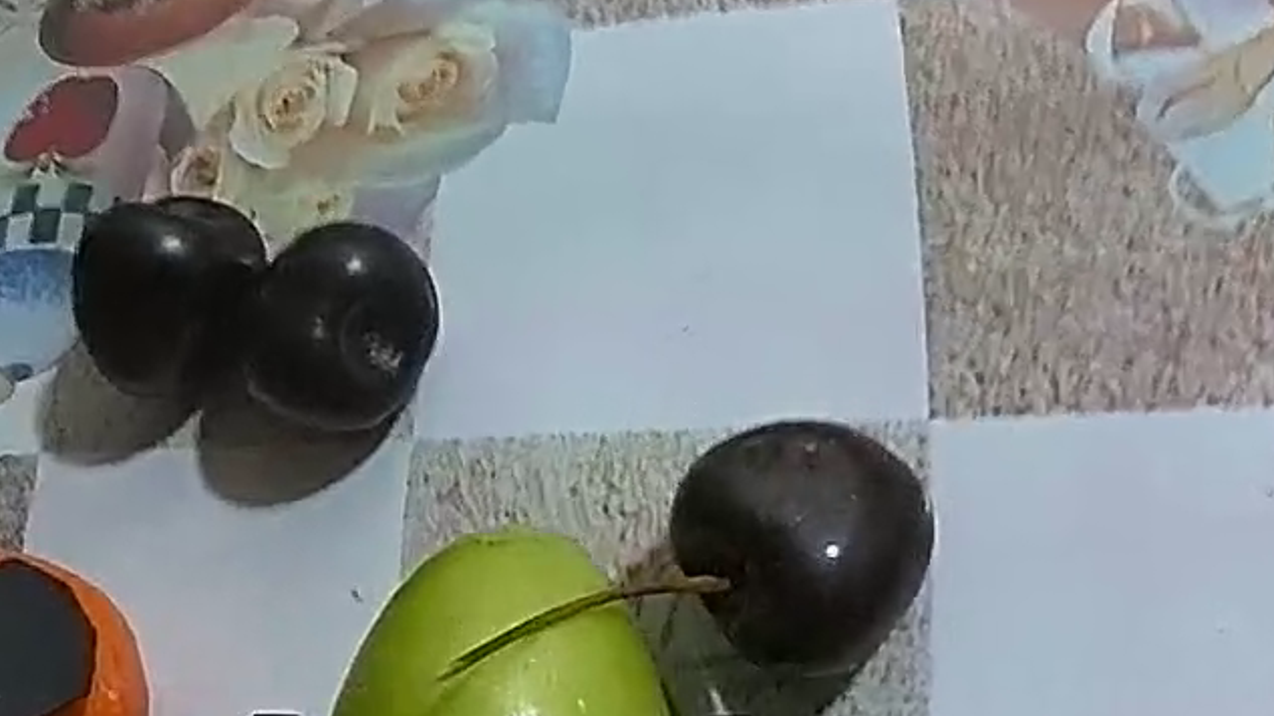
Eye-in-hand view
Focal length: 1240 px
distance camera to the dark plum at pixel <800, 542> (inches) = 5
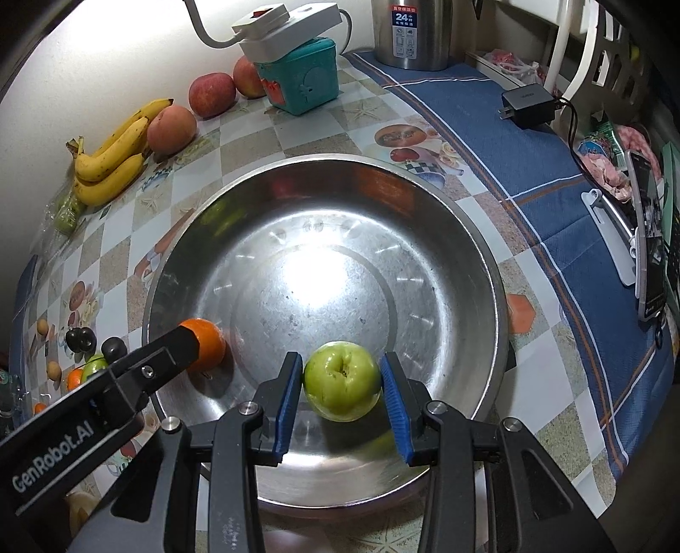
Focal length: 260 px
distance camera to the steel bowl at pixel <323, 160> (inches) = 7
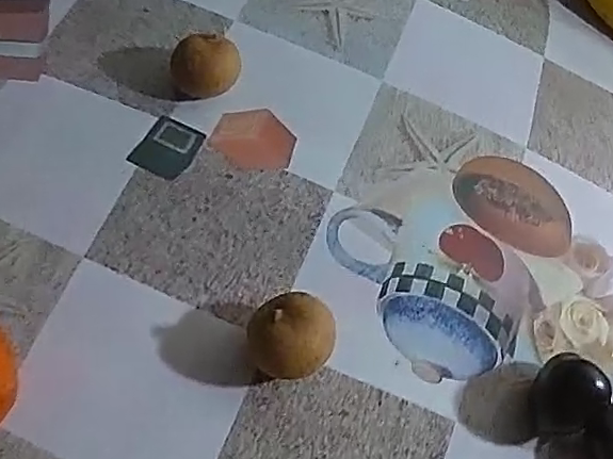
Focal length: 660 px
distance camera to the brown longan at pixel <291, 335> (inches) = 7
